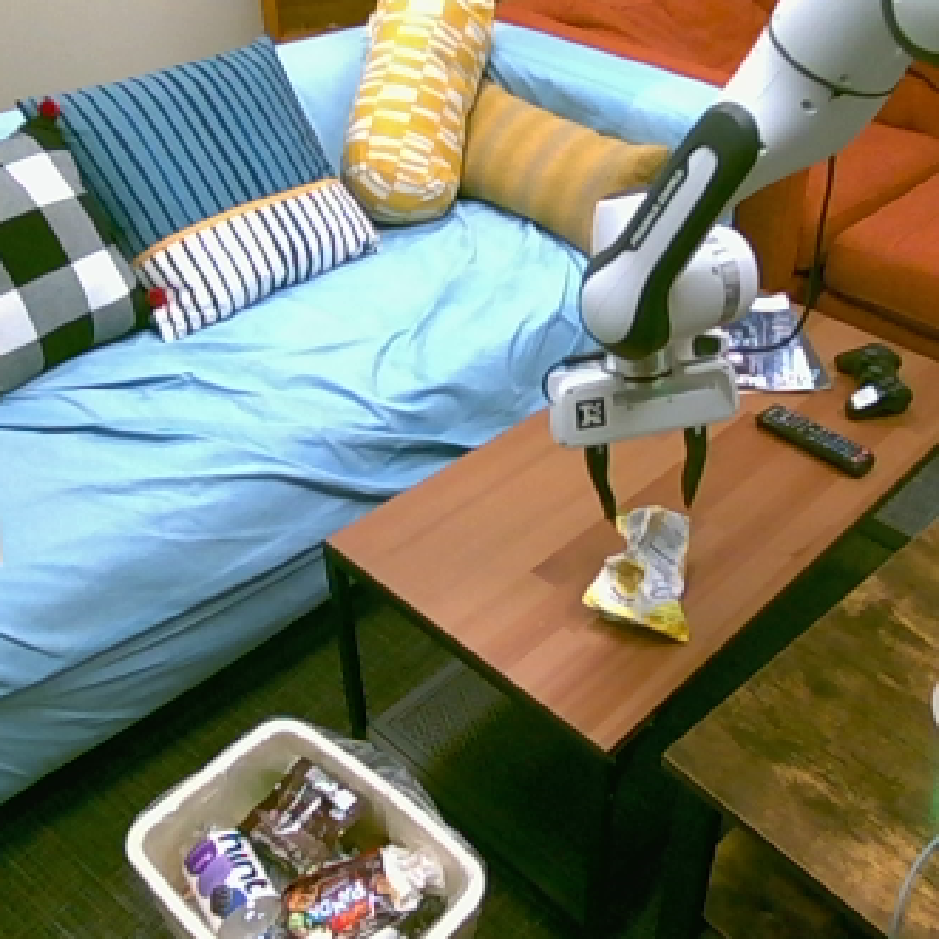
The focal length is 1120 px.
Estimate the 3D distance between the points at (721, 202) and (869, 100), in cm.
13.2
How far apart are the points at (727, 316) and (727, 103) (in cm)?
22.3
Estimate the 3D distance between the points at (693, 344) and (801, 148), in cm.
30.1
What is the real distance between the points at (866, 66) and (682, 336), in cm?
28.5
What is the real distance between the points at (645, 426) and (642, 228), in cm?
28.7
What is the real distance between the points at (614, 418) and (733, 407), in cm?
13.1
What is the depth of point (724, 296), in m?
1.011
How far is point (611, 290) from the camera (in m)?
0.963
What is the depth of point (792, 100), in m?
0.839
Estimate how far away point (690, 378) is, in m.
1.159
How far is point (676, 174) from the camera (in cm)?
89.3
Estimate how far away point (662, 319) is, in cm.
96.5
